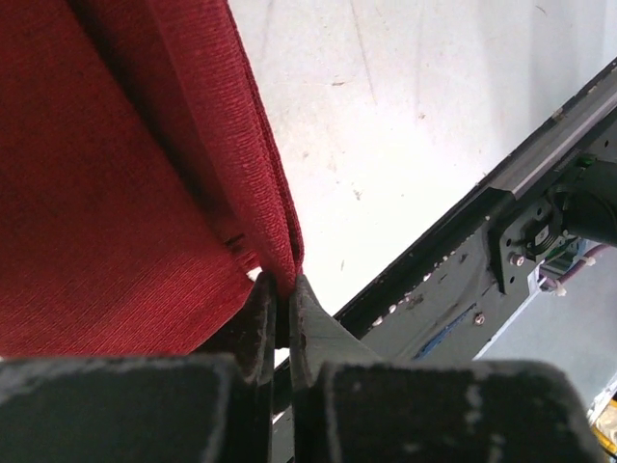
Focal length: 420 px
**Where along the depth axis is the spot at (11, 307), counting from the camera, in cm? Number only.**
13.4

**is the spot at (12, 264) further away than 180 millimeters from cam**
No.

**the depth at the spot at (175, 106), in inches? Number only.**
5.7

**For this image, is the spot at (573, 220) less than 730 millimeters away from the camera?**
Yes.

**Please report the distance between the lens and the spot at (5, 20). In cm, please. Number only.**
11.4

